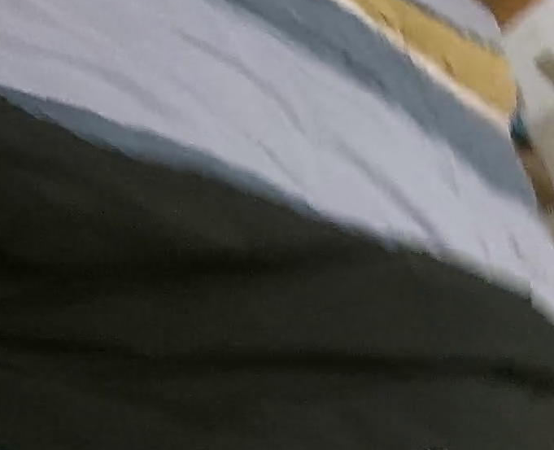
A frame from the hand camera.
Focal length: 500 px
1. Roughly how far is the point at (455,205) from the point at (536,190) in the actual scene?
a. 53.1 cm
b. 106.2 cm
b
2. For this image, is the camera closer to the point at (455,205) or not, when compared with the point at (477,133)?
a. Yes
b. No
a
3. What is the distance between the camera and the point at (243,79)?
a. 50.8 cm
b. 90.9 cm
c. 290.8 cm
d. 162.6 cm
a
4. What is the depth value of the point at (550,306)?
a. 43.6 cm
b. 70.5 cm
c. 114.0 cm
b
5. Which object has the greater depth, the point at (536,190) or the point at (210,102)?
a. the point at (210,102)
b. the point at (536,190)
b
